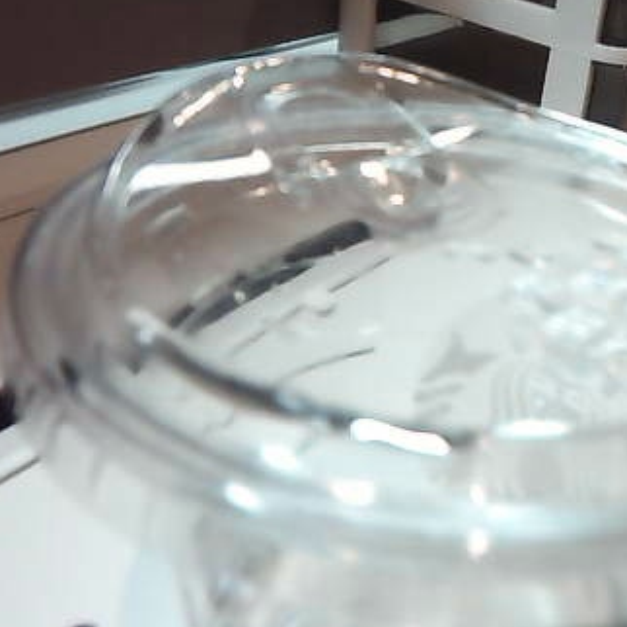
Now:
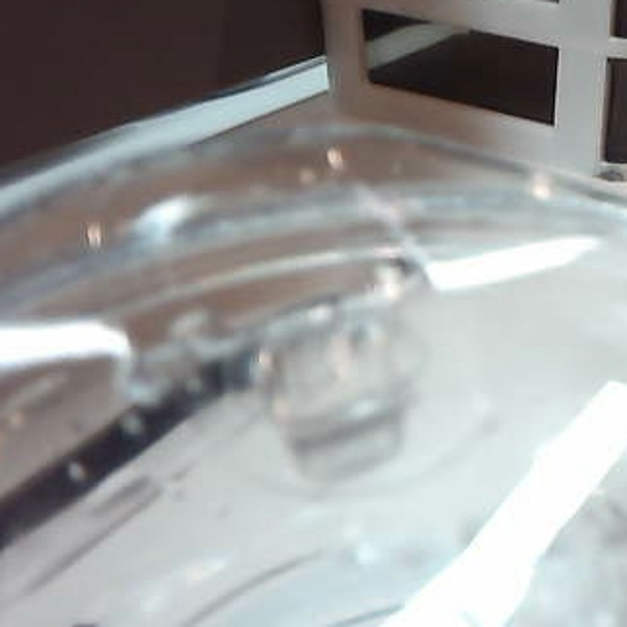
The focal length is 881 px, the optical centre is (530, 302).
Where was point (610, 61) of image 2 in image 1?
[594, 63]
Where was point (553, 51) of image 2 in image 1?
[546, 50]
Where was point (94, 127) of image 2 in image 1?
[136, 71]
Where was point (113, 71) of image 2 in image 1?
[159, 23]
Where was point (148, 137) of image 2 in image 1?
[175, 87]
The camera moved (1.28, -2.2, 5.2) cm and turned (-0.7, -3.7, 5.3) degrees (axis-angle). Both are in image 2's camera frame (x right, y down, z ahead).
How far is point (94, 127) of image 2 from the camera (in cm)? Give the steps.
Same point in image 1: (136, 71)
Lens distortion: small
With the camera's turn undone = (136, 71) rotated by (0.7, 3.7, -5.3) degrees = (182, 100)
Disparity in x = 182 - 94 = 88 px
Pixels from centre = 182 - 530 = -348 px
Depth = (focal length * move right - pixels from centre * move ahead) / disparity = (881 * 1.28 - (-348) * 5.2) / 88 = (1127.68 - (-1809.6)) / 88 = 2937.28 / 88 = 33.4 cm
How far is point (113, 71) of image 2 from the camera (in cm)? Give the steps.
Same point in image 1: (159, 23)
Lens distortion: small
With the camera's turn undone = (159, 23) rotated by (0.7, 3.7, -5.3) degrees = (199, 51)
Disparity in x = 199 - 113 = 86 px
Pixels from centre = 199 - 530 = -331 px
Depth = (focal length * move right - pixels from centre * move ahead) / disparity = (881 * 1.28 - (-331) * 5.2) / 86 = (1127.68 - (-1721.2)) / 86 = 2848.88 / 86 = 33.1 cm
